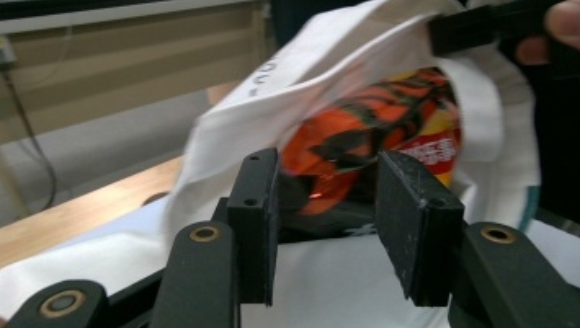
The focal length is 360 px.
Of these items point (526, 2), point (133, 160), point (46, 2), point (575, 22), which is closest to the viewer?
point (575, 22)

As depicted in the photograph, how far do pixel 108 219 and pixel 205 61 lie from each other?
1347mm

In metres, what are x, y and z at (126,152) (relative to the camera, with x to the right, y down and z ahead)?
(-0.846, -0.058, 1.841)

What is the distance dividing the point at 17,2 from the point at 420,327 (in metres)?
1.149

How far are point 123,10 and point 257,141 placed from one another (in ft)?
4.299

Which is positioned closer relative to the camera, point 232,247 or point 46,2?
point 232,247

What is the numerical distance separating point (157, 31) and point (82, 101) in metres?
0.396

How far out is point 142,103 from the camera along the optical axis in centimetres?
150.6

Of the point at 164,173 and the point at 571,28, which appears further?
the point at 164,173

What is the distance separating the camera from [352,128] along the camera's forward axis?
6.79 inches

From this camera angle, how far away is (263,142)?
163mm

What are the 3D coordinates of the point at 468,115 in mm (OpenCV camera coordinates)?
(107, -29, 212)

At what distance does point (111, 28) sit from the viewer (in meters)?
1.301

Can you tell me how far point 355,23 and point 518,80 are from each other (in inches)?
5.32

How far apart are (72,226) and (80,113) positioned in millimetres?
1153

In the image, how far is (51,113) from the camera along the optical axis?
50.53 inches

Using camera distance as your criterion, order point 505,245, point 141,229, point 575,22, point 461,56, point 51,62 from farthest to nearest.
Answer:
point 51,62 > point 141,229 > point 461,56 > point 575,22 > point 505,245

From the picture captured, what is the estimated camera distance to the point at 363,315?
20.8cm

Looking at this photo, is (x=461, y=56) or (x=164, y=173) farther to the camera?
(x=164, y=173)

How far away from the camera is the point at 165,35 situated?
4.738 feet

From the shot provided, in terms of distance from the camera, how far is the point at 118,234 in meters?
0.322

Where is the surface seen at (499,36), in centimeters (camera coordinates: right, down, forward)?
(13.0, -7.9, 22.1)

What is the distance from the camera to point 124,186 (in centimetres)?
44.0
